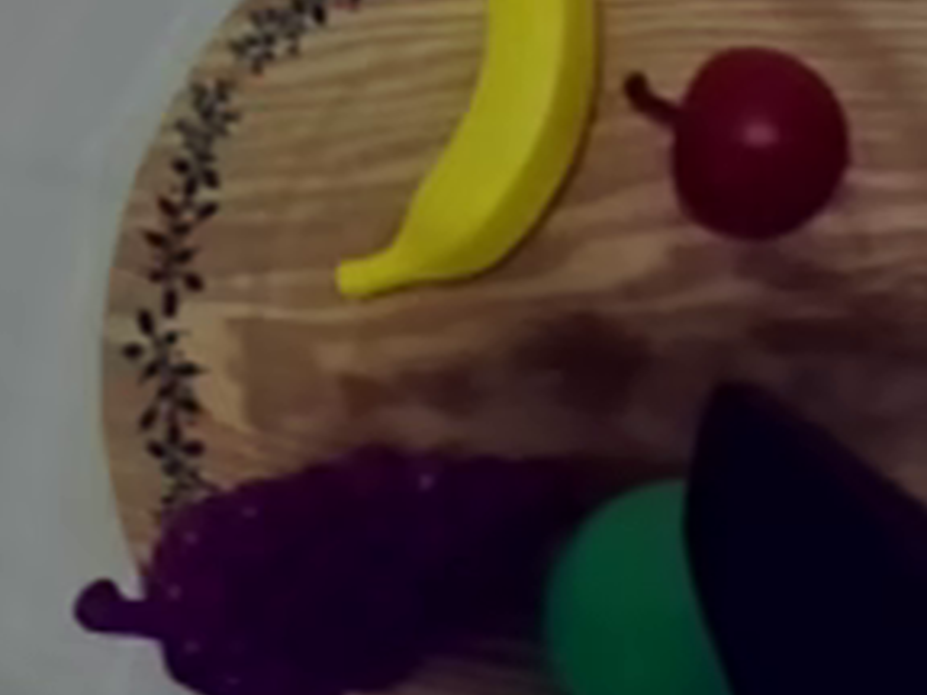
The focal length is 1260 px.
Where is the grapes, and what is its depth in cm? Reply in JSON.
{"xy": [346, 567], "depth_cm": 31.5}
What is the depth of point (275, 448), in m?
0.360
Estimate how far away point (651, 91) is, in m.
0.349
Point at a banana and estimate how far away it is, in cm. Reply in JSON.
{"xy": [497, 53], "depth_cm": 33.7}
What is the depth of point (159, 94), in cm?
42.0
